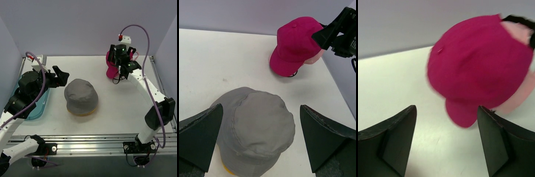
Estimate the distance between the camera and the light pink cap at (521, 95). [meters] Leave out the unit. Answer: 0.247
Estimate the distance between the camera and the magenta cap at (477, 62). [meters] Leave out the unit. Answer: 0.208
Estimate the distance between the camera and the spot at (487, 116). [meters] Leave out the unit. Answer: 0.108
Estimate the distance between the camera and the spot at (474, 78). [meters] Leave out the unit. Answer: 0.216
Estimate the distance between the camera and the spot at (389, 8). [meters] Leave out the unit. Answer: 0.365
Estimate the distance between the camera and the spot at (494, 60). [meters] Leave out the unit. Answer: 0.204
